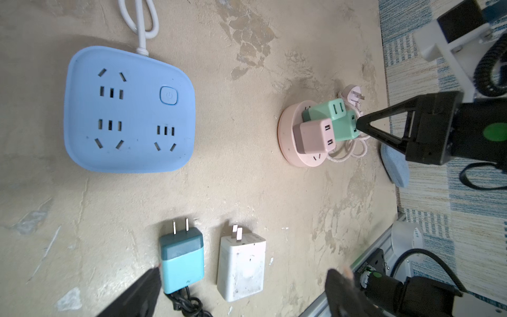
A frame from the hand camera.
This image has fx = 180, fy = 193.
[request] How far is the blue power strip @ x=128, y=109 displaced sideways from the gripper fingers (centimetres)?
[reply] Maybe 9.2 centimetres left.
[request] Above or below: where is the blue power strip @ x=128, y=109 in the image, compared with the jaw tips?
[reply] In the image, the blue power strip @ x=128, y=109 is above the jaw tips.
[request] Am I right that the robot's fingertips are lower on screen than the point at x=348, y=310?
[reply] No.
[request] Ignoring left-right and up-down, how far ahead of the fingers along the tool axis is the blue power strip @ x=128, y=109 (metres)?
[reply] 0.079 metres along the approach axis.
